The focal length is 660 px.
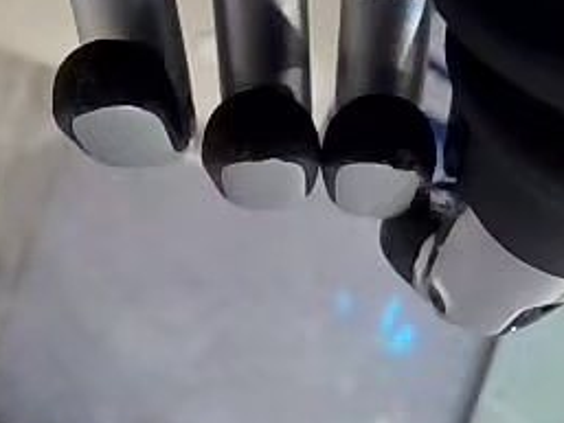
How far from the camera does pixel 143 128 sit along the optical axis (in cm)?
11.0

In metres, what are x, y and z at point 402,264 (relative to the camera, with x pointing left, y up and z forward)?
(-0.023, -0.010, 0.120)

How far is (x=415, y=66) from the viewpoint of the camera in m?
0.112

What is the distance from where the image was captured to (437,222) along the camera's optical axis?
107 millimetres

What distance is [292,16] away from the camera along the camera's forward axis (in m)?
0.118

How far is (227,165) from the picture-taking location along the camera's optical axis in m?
0.116

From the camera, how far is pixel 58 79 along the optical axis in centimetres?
11.1

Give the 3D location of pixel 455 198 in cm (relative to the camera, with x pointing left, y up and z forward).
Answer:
(-2.6, 0.2, 9.7)

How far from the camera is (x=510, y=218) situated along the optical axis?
3.18 inches

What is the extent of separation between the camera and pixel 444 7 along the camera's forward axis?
66 mm

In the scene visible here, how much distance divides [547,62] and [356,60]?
58 mm

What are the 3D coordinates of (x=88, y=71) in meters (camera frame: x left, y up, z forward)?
(0.030, 0.022, 0.108)

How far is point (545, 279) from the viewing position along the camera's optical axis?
8.8 centimetres
